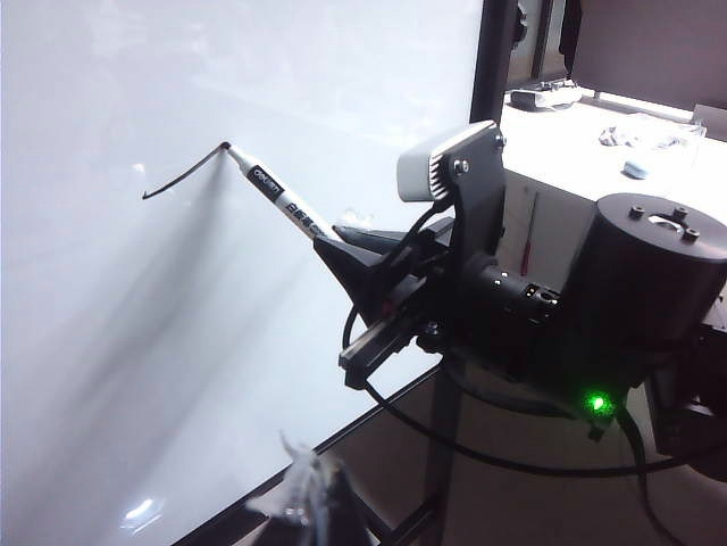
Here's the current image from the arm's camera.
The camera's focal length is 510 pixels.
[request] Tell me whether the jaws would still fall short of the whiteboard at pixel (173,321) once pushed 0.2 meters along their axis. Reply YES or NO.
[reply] YES
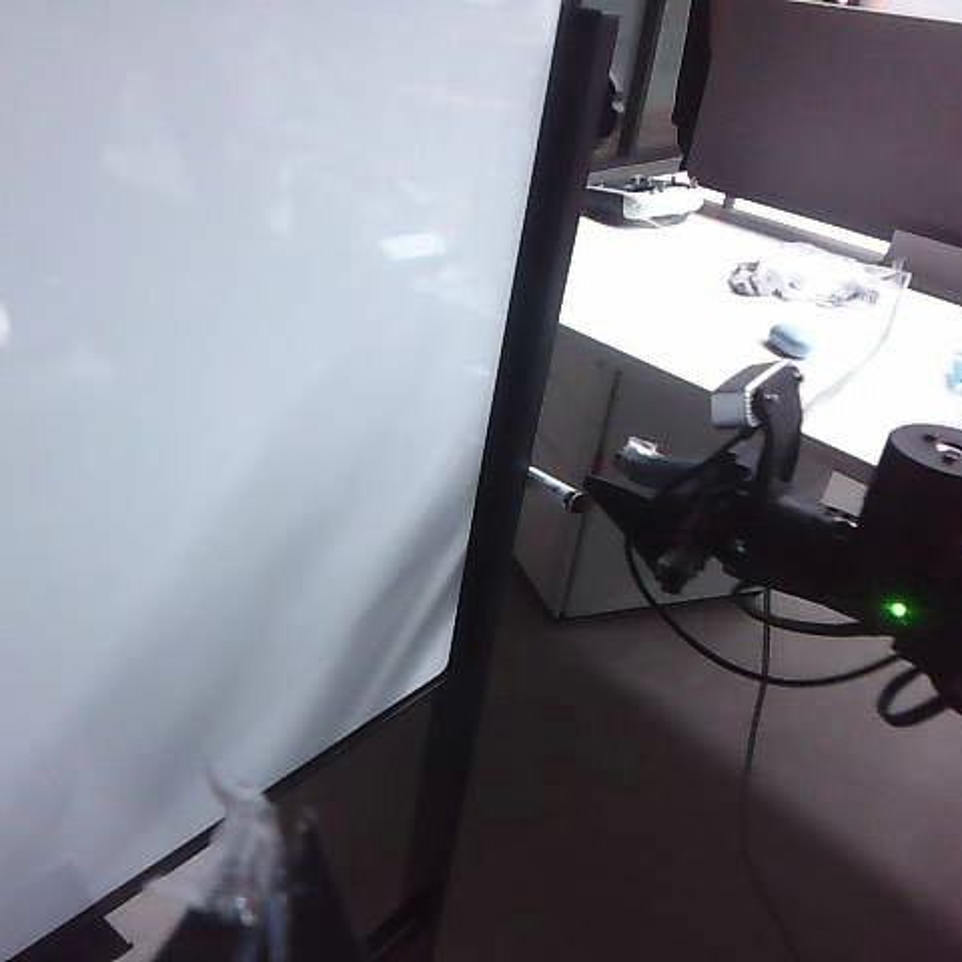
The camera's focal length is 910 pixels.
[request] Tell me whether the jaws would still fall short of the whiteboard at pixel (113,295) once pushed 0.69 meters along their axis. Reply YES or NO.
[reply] NO
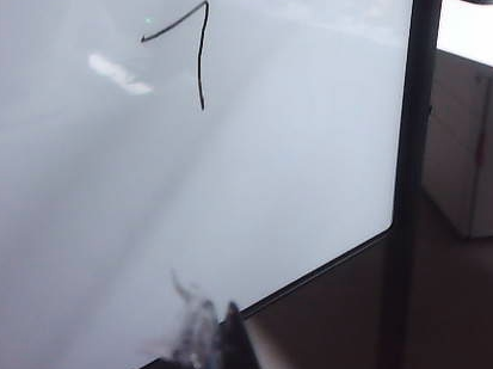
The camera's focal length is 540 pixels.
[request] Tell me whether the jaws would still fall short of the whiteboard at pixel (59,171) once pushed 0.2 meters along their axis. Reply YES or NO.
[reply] YES
